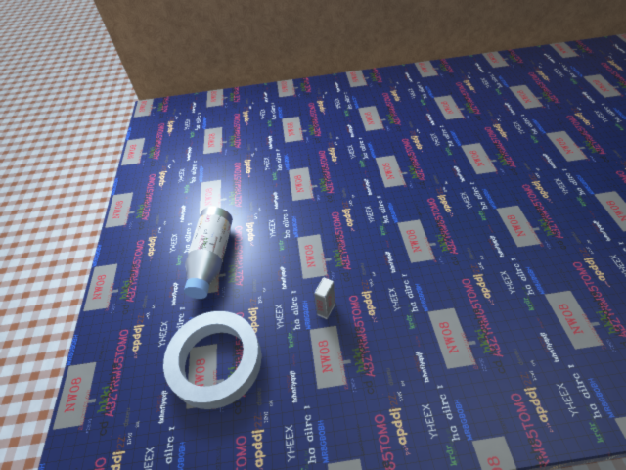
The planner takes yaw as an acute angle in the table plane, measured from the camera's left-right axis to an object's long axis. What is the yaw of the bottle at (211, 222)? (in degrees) 86
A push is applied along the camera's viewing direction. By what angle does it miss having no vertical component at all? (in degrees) 51
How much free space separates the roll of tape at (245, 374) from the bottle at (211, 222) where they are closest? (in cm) 3.0
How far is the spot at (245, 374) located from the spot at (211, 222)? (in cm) 22.0
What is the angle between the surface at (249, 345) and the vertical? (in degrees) 90
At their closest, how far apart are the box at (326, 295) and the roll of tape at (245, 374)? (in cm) 8.0
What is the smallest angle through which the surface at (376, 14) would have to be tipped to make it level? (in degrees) 90
